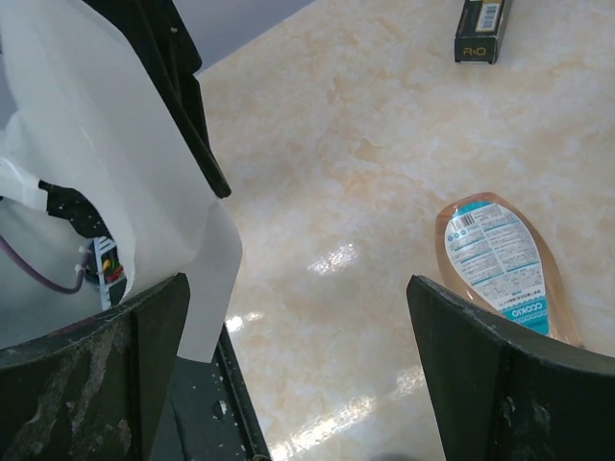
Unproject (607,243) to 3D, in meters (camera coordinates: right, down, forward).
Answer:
(0.271, 0.009, 0.336)

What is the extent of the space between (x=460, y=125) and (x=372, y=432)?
1.121 feet

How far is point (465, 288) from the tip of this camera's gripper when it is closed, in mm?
219

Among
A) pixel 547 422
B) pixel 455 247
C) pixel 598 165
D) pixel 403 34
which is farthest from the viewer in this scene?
pixel 403 34

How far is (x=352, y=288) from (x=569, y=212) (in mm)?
222

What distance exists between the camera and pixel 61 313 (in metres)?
0.504

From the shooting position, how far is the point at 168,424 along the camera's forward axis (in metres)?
0.387

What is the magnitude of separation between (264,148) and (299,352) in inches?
10.92

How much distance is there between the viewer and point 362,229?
1.376 ft

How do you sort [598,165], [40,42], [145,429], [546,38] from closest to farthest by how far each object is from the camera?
[40,42]
[145,429]
[598,165]
[546,38]

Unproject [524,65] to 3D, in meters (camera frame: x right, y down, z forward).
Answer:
(0.257, -0.199, 0.441)

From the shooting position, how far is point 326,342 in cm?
38.0

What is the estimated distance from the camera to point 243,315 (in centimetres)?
42.2

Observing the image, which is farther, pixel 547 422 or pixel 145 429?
pixel 145 429

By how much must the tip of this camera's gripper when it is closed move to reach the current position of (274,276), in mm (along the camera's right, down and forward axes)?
(-34, 28, 281)

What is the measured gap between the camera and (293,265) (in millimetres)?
428

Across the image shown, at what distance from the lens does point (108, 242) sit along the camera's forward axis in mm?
533

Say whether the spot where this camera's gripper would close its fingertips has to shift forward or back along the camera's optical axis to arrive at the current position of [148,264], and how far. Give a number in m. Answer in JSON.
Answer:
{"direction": "back", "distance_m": 0.034}

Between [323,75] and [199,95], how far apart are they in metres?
0.391

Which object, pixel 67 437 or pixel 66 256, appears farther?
pixel 66 256

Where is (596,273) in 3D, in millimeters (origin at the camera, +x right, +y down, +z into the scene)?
(255, 35, 328)

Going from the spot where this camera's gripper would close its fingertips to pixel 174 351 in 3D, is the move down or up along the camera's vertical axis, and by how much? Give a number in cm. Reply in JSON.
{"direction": "down", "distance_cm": 2.1}

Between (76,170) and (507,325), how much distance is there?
4.78 inches

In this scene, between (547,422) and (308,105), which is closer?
(547,422)

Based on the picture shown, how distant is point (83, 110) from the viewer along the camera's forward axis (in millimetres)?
96

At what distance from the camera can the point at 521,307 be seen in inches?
11.40

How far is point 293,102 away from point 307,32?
14.5 centimetres
